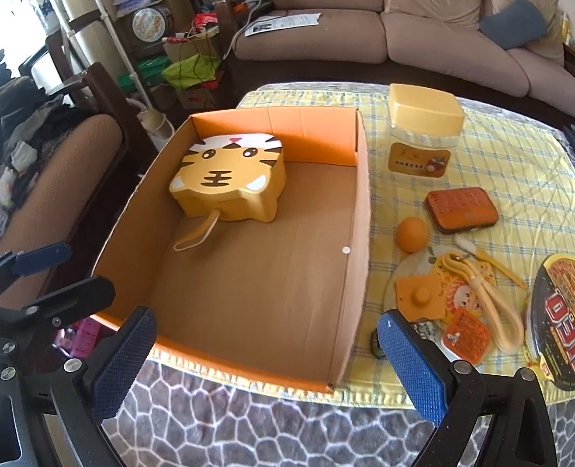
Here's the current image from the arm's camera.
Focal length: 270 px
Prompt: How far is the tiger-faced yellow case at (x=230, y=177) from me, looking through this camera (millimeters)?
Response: 296 millimeters

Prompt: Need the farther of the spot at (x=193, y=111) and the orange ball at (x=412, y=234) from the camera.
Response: the spot at (x=193, y=111)

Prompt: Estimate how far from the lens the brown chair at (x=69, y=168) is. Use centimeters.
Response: 51.6 centimeters

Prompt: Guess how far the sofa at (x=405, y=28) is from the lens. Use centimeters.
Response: 73.5 centimeters

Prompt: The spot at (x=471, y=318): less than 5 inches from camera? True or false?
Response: false

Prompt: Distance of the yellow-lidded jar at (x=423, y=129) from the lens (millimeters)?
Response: 247 millimeters

